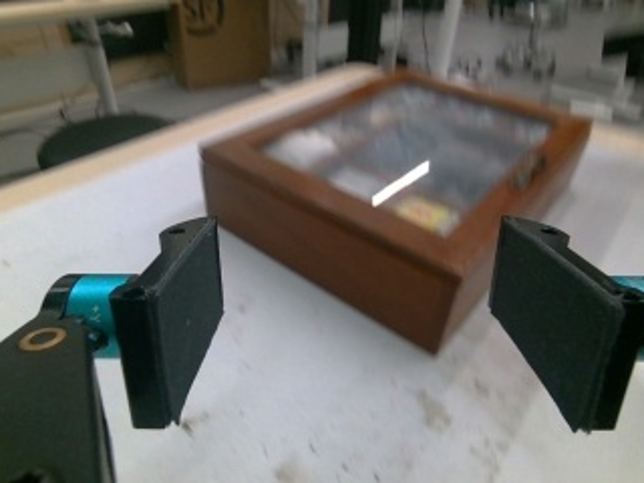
Seen from the camera, the box located at (395, 202) lies at a depth of 260 mm.
Of the spot at pixel (351, 45) and the spot at pixel (522, 451), the shallower in depth is the spot at pixel (522, 451).
The spot at pixel (327, 425) has a depth from the camera of 203 mm.
The camera sees the spot at pixel (139, 431) at a depth of 199 mm.
From the spot at pixel (544, 35) to the box located at (395, 202) it is 3690 mm.
The spot at pixel (409, 198) is at a depth of 265 mm.
The distance between the camera and the spot at pixel (544, 35) comes out to 3225 mm.
